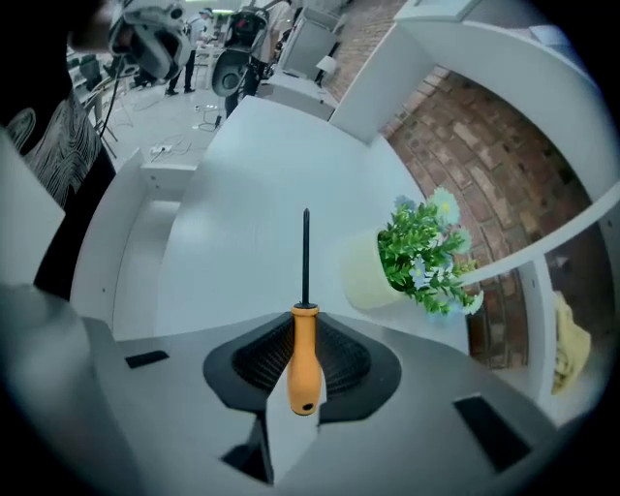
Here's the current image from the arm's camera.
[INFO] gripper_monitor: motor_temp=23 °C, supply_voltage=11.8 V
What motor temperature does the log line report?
23 °C

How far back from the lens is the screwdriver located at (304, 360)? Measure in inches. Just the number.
3.8

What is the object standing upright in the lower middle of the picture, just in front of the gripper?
It is a screwdriver.

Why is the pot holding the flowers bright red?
The pot isn't bright red; it is a pale cream colour.

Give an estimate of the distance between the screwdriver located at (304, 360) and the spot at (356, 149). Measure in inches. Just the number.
26.0

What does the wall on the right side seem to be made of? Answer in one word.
Brick

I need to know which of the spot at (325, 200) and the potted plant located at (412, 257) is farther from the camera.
spot at (325, 200)

